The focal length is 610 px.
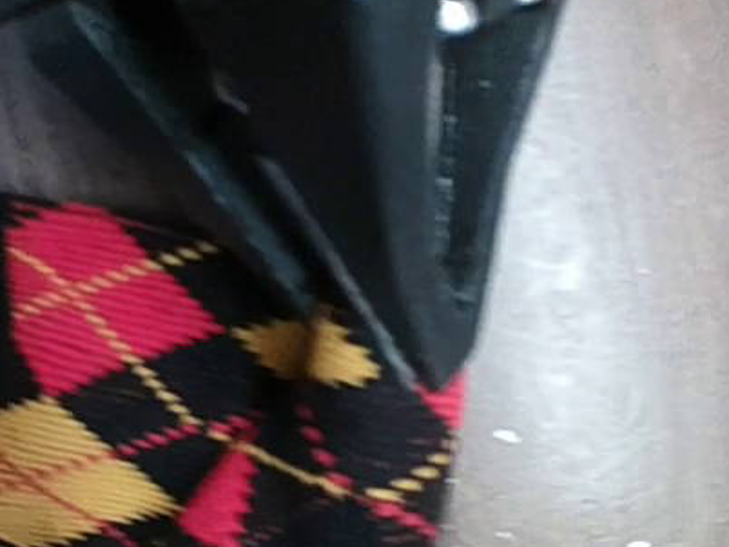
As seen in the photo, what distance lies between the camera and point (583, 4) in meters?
0.126

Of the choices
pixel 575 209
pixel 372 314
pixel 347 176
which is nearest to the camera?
pixel 347 176

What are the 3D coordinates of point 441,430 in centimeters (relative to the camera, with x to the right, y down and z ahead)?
(1.3, 2.5, 9.6)

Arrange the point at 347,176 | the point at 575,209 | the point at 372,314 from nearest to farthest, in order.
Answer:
the point at 347,176
the point at 372,314
the point at 575,209

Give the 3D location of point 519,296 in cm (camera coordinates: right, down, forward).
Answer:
(3.3, 0.5, 12.5)

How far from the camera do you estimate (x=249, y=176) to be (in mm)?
83

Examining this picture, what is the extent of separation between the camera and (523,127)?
9.0 centimetres

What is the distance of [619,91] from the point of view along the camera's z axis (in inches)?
5.03

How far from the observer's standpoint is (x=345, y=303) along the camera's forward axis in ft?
0.296

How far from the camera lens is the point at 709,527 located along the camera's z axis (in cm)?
13.5

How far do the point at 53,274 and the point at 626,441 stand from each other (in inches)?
5.09

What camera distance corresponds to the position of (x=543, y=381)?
0.127 meters

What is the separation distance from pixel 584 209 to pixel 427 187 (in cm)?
7.6

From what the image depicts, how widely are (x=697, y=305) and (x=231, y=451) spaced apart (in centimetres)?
11.0

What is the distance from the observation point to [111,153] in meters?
0.113

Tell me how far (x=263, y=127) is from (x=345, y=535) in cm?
6.3

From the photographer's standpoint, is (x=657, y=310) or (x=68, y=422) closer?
(x=68, y=422)

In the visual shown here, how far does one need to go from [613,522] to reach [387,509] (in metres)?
0.074

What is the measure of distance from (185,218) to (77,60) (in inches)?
2.04

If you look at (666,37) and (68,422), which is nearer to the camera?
(68,422)

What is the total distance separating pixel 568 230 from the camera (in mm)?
127

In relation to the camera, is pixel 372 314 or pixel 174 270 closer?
pixel 372 314

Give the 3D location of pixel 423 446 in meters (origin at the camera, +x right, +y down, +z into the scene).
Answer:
(0.009, 0.027, 0.093)
